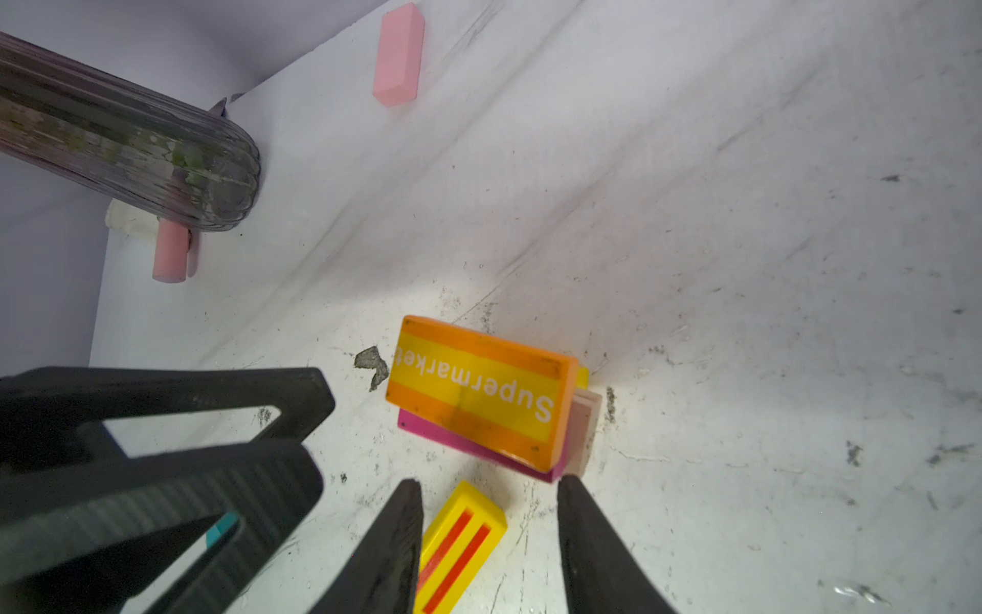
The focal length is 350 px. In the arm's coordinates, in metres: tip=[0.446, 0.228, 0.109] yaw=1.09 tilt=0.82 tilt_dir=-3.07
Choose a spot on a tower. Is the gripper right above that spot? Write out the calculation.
Tower: pixel (478, 393)
Where the gripper would land: (568, 440)
Error right in the picture ≈ -0.001 m
Error up in the picture ≈ 0.025 m
Picture right, in the arm's axes = (cos(yaw), sin(yaw)) = (cos(1.09), sin(1.09)) = (0.462, 0.887)
Picture up, in the arm's axes = (-sin(yaw), cos(yaw)) = (-0.887, 0.462)
Move = error right · picture right + error up · picture up = -0.001 · (0.462, 0.887) + 0.025 · (-0.887, 0.462) = (-0.023, 0.011) m
Target = tip + move = (0.446, 0.228) + (-0.023, 0.011) = (0.423, 0.239) m
Length of the move = √((-0.023)² + 0.011²) = 0.025 m
Lined up (within 0.02 m)? 0.025 ≥ 0.02, so no
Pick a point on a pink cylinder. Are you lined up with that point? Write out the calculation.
Pink cylinder: pixel (170, 255)
Where the gripper would land: (568, 440)
Error right in the picture ≈ -0.386 m
Error up in the picture ≈ 0.141 m
Picture right, in the arm's axes = (cos(yaw), sin(yaw)) = (cos(1.09), sin(1.09)) = (0.462, 0.887)
Picture up, in the arm's axes = (-sin(yaw), cos(yaw)) = (-0.887, 0.462)
Move = error right · picture right + error up · picture up = -0.386 · (0.462, 0.887) + 0.141 · (-0.887, 0.462) = (-0.303, -0.277) m
Target = tip + move = (0.446, 0.228) + (-0.303, -0.277) = (0.143, -0.049) m
Length of the move = √((-0.303)² + (-0.277)²) = 0.411 m
Lined up (within 0.02 m)? 0.411 ≥ 0.02, so no
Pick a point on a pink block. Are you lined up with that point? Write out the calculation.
Pink block: pixel (399, 53)
Where the gripper would land: (568, 440)
Error right in the picture ≈ -0.100 m
Error up in the picture ≈ 0.238 m
Picture right, in the arm's axes = (cos(yaw), sin(yaw)) = (cos(1.09), sin(1.09)) = (0.462, 0.887)
Picture up, in the arm's axes = (-sin(yaw), cos(yaw)) = (-0.887, 0.462)
Move = error right · picture right + error up · picture up = -0.100 · (0.462, 0.887) + 0.238 · (-0.887, 0.462) = (-0.257, 0.021) m
Target = tip + move = (0.446, 0.228) + (-0.257, 0.021) = (0.189, 0.249) m
Length of the move = √((-0.257)² + 0.021²) = 0.258 m
Lined up (within 0.02 m)? 0.258 ≥ 0.02, so no
